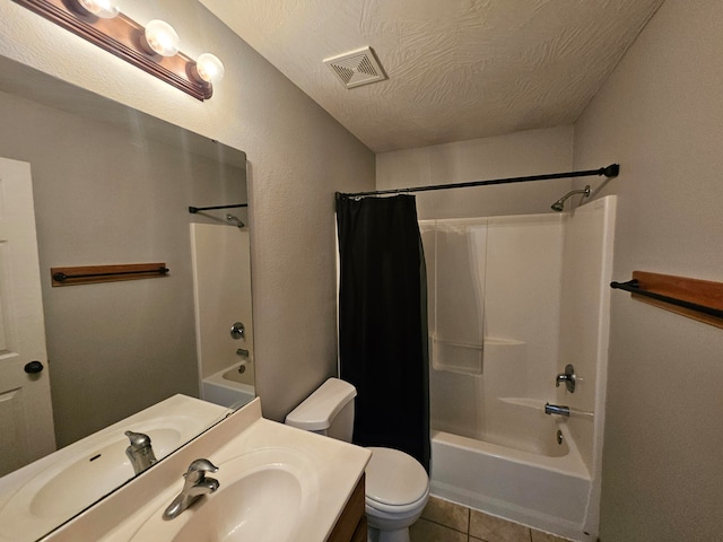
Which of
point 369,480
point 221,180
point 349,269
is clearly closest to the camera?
point 221,180

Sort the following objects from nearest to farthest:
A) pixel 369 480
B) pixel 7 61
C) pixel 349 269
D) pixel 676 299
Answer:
pixel 7 61 < pixel 676 299 < pixel 369 480 < pixel 349 269

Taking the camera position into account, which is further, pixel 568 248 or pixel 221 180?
pixel 568 248

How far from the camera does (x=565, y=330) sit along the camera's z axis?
71.8 inches

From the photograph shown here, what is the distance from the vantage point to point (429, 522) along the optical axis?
151 cm

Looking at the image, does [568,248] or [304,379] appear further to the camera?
[568,248]

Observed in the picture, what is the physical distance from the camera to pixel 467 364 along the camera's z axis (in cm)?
214

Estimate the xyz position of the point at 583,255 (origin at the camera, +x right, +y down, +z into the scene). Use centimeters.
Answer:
(127, -9, 153)

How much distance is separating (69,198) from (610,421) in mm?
2116

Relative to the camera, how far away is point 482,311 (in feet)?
6.93

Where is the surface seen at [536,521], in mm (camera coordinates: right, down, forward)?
(944, 1353, 1448)

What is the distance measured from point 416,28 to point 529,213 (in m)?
1.52

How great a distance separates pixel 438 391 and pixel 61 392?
2176 millimetres

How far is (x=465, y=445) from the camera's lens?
1.58 metres

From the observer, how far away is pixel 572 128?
1858 mm

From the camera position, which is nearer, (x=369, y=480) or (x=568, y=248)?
(x=369, y=480)

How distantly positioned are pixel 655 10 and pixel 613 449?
1.74 meters

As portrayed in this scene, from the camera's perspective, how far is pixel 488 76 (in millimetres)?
1310

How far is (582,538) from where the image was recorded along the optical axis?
1372 millimetres

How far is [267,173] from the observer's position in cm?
120

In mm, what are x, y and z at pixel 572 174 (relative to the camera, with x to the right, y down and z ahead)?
(1045, -479, 1328)

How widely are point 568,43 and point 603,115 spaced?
495 mm

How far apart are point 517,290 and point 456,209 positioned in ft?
2.57
